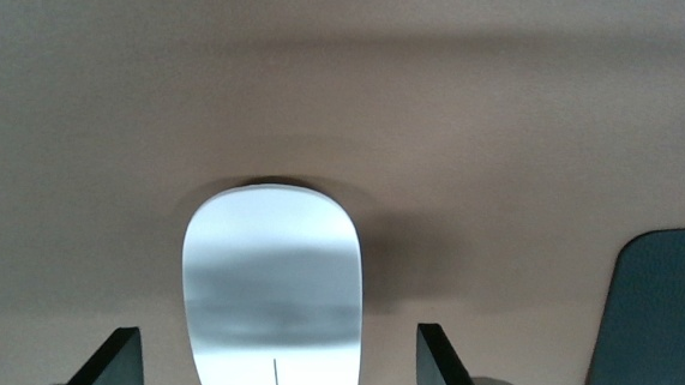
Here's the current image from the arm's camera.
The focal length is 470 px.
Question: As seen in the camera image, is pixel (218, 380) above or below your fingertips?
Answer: Below.

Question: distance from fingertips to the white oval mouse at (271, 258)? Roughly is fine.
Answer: 0.03 meters.

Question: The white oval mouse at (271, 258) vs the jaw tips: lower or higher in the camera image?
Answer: Higher.

